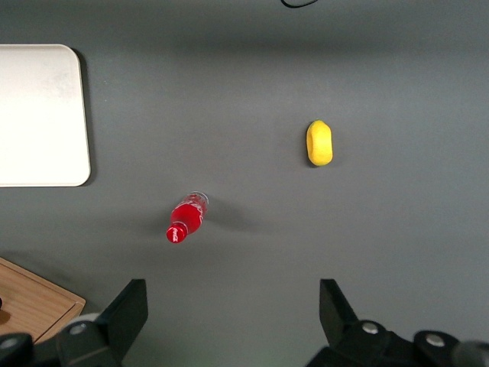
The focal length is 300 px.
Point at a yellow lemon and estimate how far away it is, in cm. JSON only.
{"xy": [318, 144], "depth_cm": 54.4}
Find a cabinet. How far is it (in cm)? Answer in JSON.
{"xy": [34, 307], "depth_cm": 56.0}
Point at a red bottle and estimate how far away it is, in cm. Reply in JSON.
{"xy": [185, 218], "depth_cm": 46.2}
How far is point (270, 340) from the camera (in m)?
0.669
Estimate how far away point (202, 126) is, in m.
0.584
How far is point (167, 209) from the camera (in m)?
0.613
